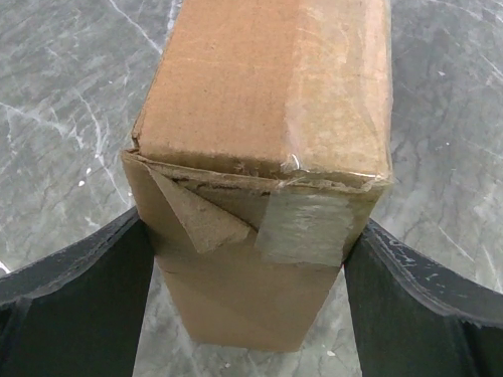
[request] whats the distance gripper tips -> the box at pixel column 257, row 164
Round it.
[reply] The fingertips are 2 in from the box at pixel column 257, row 164.
